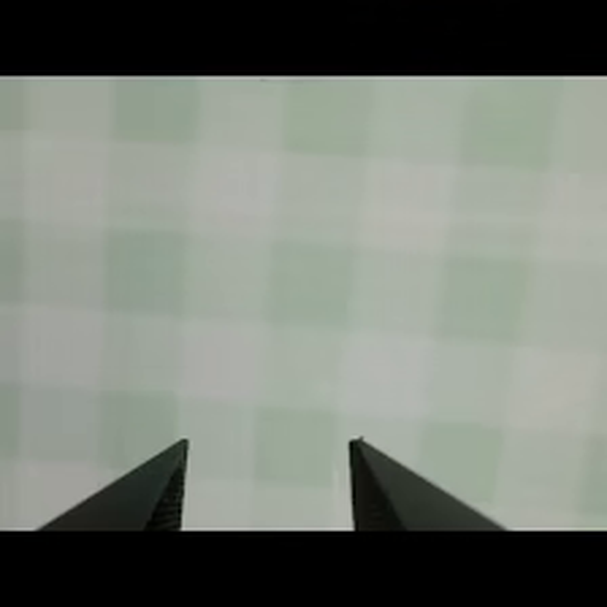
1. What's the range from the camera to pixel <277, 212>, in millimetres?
293 millimetres.
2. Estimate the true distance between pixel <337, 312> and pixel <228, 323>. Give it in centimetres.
5.2 centimetres.
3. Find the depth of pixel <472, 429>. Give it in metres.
0.300 metres.
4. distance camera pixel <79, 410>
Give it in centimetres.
30.8 centimetres.
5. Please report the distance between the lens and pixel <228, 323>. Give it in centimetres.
30.0 centimetres.
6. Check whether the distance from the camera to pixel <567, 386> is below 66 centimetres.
Yes.
